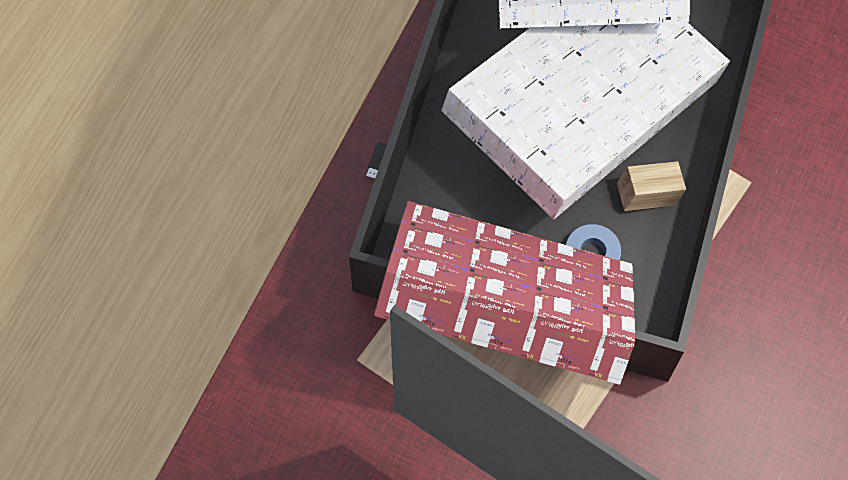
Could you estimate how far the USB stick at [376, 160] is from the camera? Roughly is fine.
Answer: 2.0 m.
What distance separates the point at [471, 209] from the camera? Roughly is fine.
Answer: 2.0 m.
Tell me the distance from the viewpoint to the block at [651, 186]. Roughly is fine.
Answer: 1.9 m.
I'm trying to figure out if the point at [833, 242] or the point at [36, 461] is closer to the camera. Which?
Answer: The point at [833, 242].
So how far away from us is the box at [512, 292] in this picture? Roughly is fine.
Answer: 1.7 m.
